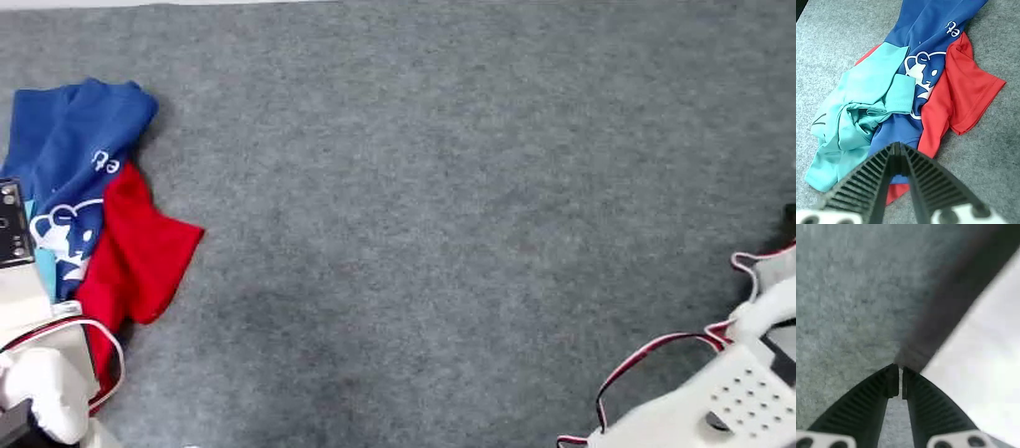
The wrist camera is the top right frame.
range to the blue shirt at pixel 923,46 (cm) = 32
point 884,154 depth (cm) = 12
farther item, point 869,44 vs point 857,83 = point 869,44
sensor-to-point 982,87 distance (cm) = 30
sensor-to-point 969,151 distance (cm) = 29
